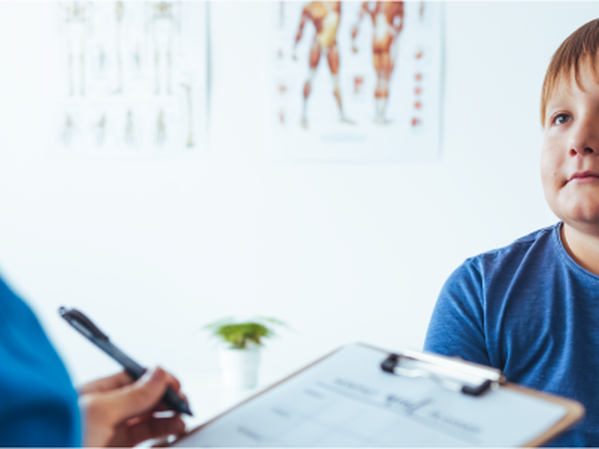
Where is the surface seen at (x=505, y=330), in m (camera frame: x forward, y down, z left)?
(0.85, 0.13, -0.25)

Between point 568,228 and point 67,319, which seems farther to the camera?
point 568,228

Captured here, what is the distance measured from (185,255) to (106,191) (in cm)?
30

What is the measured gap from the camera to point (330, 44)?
192 centimetres

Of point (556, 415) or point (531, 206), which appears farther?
point (531, 206)

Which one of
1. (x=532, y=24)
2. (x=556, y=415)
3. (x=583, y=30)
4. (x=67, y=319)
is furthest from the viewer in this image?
(x=532, y=24)

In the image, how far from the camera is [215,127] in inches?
80.3

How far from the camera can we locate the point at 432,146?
184 centimetres

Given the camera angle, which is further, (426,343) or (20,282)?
(20,282)

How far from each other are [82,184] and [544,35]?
135 centimetres

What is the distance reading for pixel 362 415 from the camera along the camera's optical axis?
523mm

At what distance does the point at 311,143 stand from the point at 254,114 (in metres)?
0.18

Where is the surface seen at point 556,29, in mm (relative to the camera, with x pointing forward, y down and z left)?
(1714, -473, -621)

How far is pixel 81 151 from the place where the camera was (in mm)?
2167

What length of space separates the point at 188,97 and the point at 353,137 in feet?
1.58

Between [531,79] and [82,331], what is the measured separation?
1450mm

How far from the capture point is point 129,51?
2099 millimetres

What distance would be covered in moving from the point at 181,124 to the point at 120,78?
23 centimetres

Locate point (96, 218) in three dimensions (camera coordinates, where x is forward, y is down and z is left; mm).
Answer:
(2182, -18, 592)

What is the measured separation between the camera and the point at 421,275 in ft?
6.20

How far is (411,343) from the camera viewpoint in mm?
1903

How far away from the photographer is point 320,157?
1.95 m

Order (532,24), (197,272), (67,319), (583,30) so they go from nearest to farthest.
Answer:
1. (67,319)
2. (583,30)
3. (532,24)
4. (197,272)
